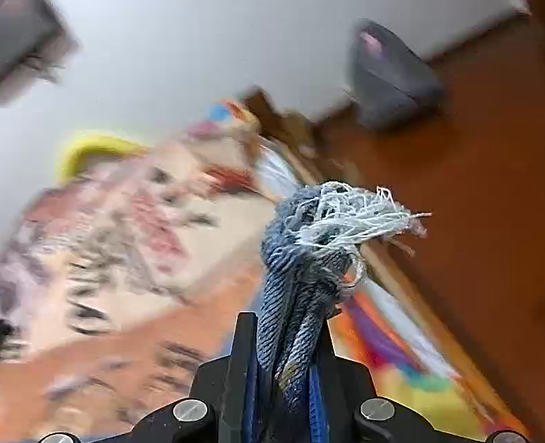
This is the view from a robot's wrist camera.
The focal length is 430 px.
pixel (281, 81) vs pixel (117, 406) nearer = pixel (117, 406)
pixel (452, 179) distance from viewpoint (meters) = 1.19
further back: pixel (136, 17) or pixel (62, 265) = pixel (136, 17)
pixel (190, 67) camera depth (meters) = 1.58
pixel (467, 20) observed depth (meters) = 1.74
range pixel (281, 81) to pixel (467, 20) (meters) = 0.97
